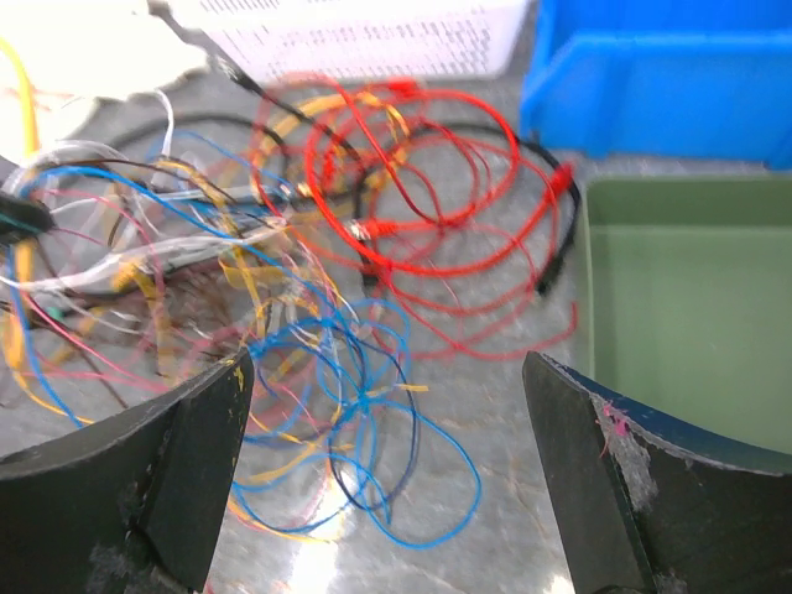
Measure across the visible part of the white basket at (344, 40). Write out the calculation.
True size: about 28.4 cm
Opposite edges: (214, 41), (515, 41)
Size in the image = 515 - 214 = 301 px
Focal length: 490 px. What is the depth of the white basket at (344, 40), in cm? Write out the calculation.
Distance = focal length * true size / size in the image = 490 * 28.4 / 301 = 46.2 cm
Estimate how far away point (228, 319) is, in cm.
39.8
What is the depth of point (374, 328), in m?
0.38
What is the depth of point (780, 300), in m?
0.33
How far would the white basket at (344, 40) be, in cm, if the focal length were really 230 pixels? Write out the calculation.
Distance = focal length * true size / size in the image = 230 * 28.4 / 301 = 21.7 cm
